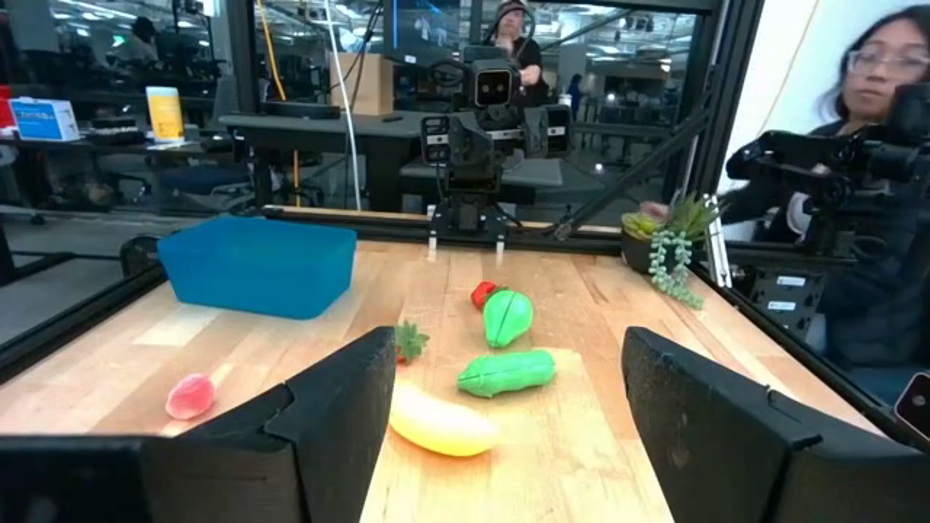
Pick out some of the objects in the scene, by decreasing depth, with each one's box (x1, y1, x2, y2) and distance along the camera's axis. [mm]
yellow white canister: [147, 87, 185, 142]; 1863 mm
blue white box: [10, 97, 81, 141]; 1740 mm
brown cardboard box: [330, 52, 394, 116]; 1244 mm
potted succulent plant: [622, 195, 722, 309]; 649 mm
red toy strawberry: [471, 282, 498, 311]; 542 mm
blue plastic bin: [157, 218, 357, 320]; 475 mm
green toy pepper: [482, 289, 533, 349]; 463 mm
green toy pepper: [458, 350, 555, 398]; 385 mm
yellow toy banana: [389, 382, 498, 456]; 319 mm

